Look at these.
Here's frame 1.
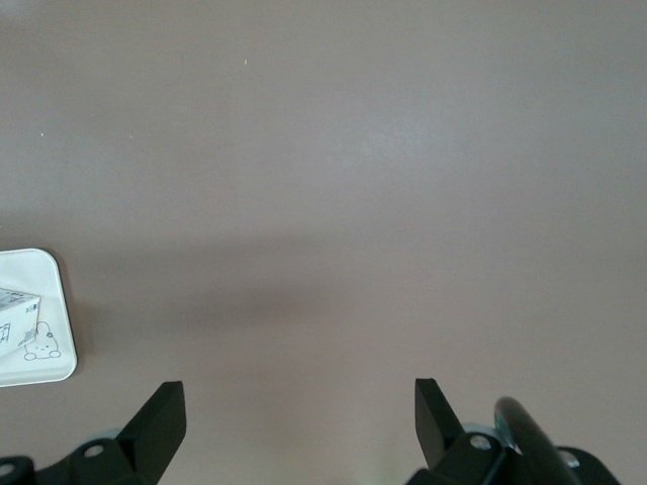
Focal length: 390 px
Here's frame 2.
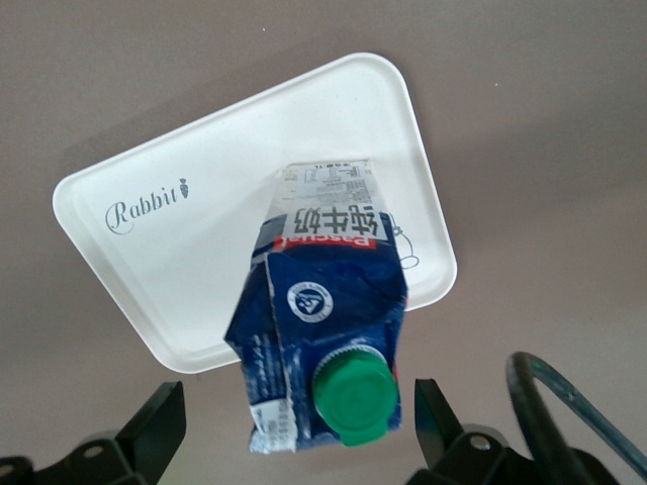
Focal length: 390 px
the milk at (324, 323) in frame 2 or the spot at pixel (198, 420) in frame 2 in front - the milk at (324, 323) in frame 2
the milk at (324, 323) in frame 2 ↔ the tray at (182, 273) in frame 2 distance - 26.3cm
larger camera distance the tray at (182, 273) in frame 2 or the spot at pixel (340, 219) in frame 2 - the tray at (182, 273) in frame 2
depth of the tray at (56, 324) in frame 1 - 62.2cm
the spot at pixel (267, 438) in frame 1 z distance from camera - 65.3cm
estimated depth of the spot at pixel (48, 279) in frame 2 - 36.7cm
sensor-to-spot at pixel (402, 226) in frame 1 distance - 59.9cm
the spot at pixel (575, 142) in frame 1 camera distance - 57.9cm
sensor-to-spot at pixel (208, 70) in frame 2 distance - 28.8cm
